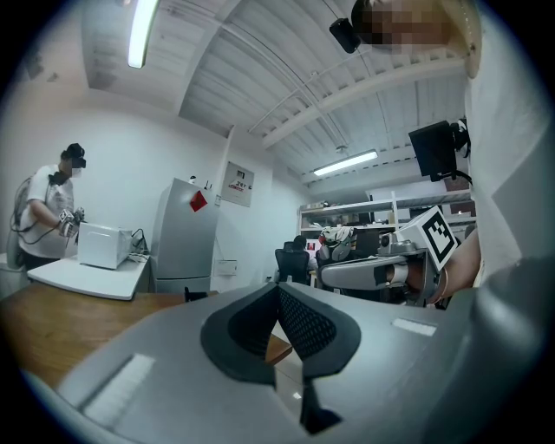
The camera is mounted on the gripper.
Input: Can you tell me whether the point at <231, 194> or the point at <329, 198> is closer to the camera?
Output: The point at <231, 194>
Input: Checking: how far is the point at <251, 268> from my camera right now (metres)? Roughly is fine.
Output: 1.9 m
Input: What is the true 3D distance from the point at <234, 265> to the point at <332, 164> (metres)? Roughly is fine.
Output: 2.3 m
Input: need distance the point at <282, 212> to the point at <231, 194>
[metres] Roughly is fine.
Output: 1.3 m
Input: Estimate depth: the point at <332, 164>. [metres] Roughly is fine.
Output: 2.2 m
Input: which one is more distant the point at <253, 264> or the point at <282, 212>
Output: The point at <282, 212>
Input: depth of the point at <234, 265>
[metres] Roughly is fine.
Output: 1.7 m
